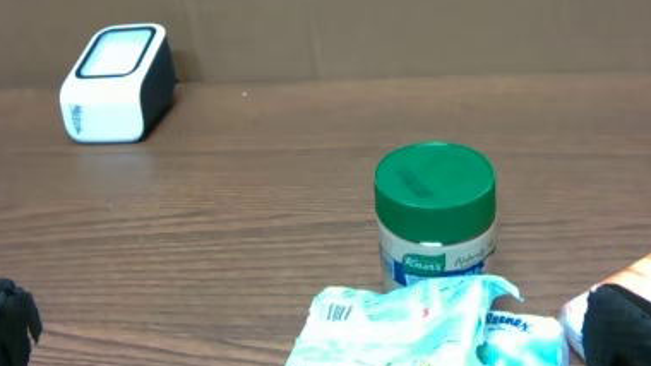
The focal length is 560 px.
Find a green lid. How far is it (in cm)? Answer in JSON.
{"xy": [435, 177], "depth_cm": 29.9}
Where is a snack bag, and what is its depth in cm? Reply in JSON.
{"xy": [382, 360], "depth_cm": 25.7}
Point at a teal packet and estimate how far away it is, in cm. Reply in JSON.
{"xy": [523, 354], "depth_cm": 25.7}
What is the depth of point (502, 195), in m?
0.412
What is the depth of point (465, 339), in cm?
23.5
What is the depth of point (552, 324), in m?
0.271
